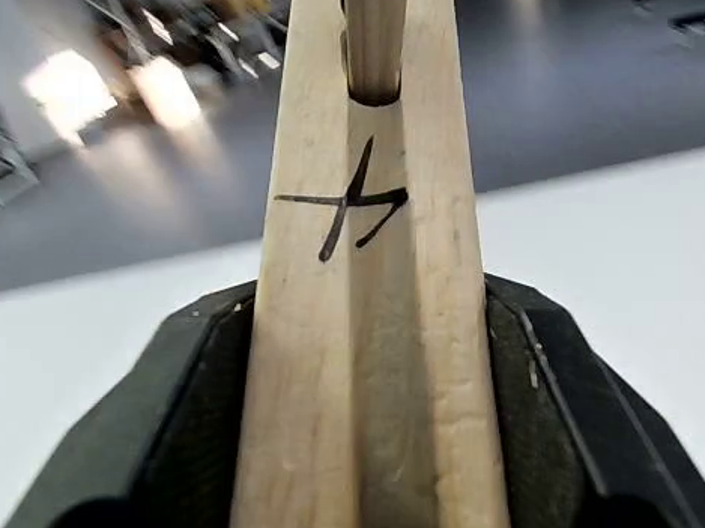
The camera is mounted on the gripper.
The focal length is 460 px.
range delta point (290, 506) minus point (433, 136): -2.8 centimeters
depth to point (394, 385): 7.7 centimeters
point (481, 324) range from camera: 8.0 centimeters
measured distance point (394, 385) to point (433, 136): 5.4 centimeters
